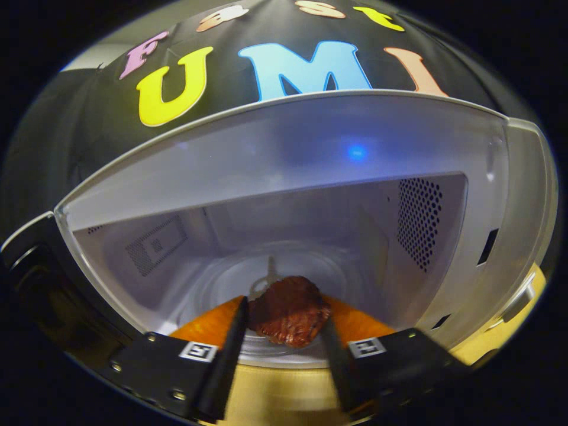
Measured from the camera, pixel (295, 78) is 14.7 in away.
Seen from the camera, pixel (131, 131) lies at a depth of 17.2 in.
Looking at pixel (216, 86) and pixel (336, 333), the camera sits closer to pixel (336, 333).
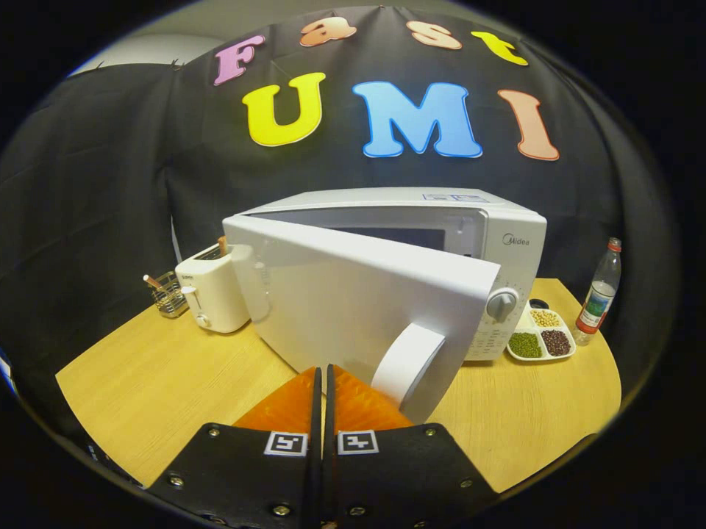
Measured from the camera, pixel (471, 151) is 21.0 in away.
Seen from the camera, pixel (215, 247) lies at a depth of 18.1 in.
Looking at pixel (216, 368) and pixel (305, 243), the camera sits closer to pixel (305, 243).
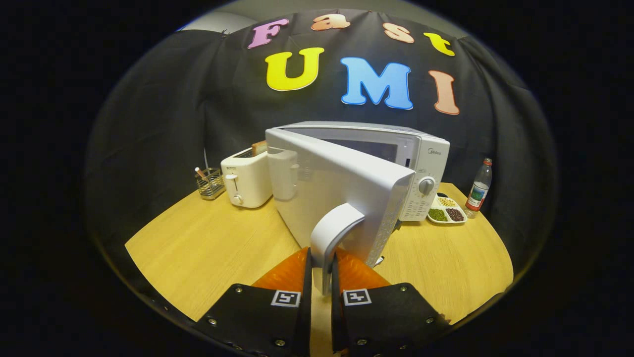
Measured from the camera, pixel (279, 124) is 29.0 in away.
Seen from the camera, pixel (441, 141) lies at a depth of 9.5 in.
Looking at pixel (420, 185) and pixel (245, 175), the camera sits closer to pixel (420, 185).
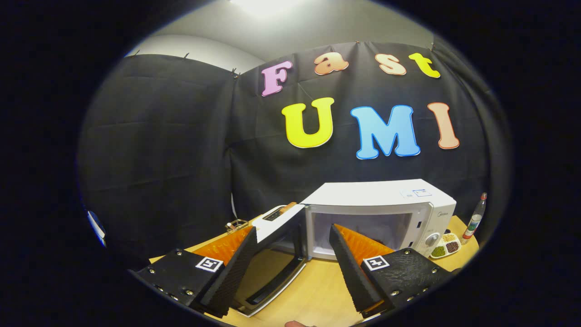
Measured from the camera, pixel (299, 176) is 31.7 in away.
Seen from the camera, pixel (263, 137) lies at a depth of 35.3 in.
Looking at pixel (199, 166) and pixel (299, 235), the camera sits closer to pixel (299, 235).
